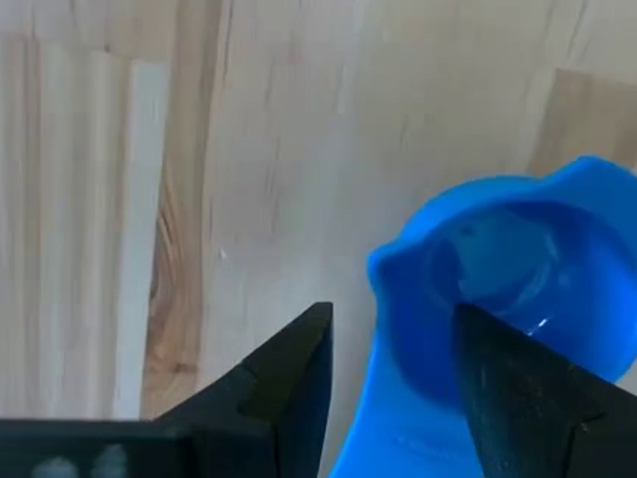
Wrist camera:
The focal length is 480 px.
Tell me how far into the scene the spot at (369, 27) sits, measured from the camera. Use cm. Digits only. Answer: 12.0
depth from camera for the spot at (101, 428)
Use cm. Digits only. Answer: 3.6
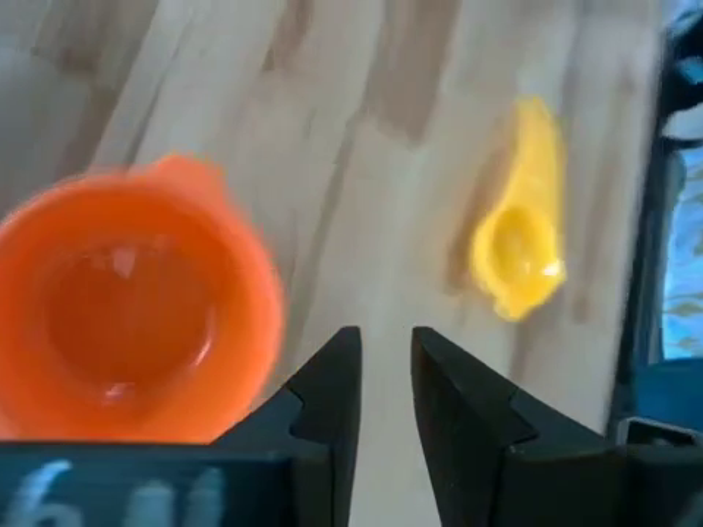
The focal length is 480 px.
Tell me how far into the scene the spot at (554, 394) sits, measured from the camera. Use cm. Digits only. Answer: 28.3
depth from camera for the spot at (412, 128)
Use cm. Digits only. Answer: 24.2
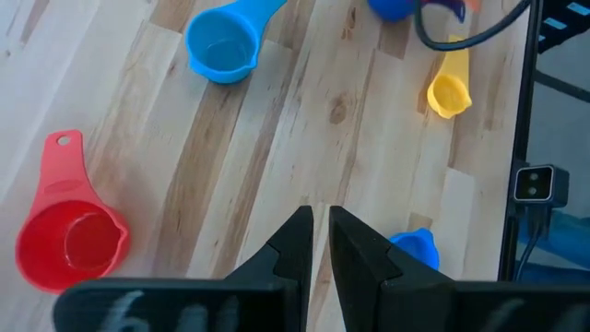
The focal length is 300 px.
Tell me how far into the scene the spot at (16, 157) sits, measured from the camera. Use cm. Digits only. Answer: 28.4
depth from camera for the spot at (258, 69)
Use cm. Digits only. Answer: 35.0
